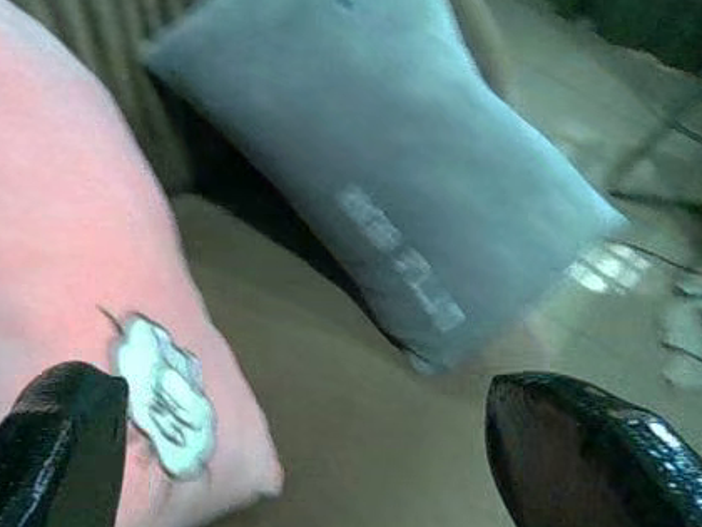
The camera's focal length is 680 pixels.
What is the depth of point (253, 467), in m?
0.440
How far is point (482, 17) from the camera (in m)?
0.711
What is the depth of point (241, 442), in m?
0.419
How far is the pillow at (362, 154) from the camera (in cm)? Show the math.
Physical span ~ 19.9 cm
Edges: (299, 212), (470, 58)
Span in pixels = sqrt((470 - 299)**2 + (212 - 58)**2) = 230 px
Distance = focal length * physical span / span in pixels = 680 * 19.9 / 230 = 58.8 cm
